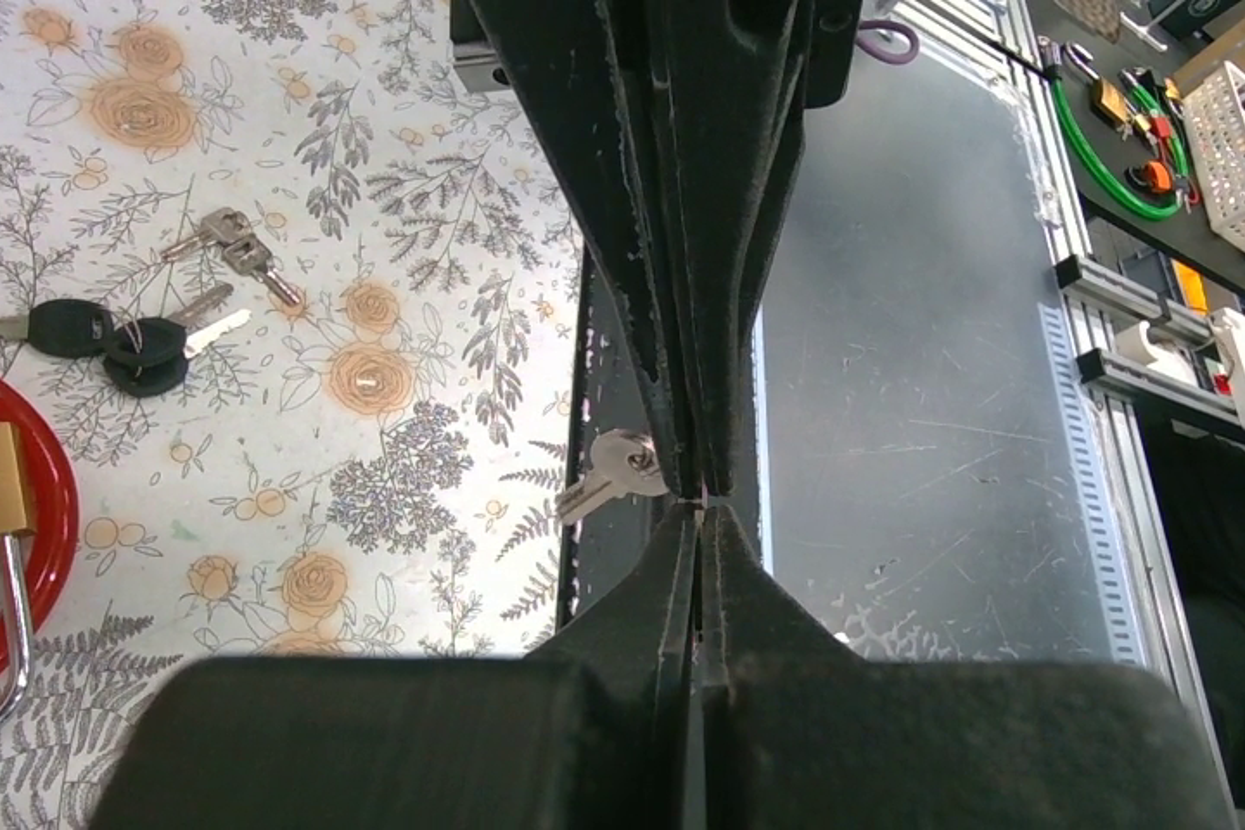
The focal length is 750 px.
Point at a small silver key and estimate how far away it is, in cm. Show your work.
Pixel: (248, 258)
Opposite edges: (234, 242), (296, 305)
Span in pixels = sqrt((296 - 234)^2 + (305 - 242)^2) = 88 px
True span: about 4.2 cm
Distance = focal length * true span / span in pixels = 750 * 4.2 / 88 = 35.8 cm
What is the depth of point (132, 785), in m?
0.031
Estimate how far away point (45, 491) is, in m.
0.290
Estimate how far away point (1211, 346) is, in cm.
86.0
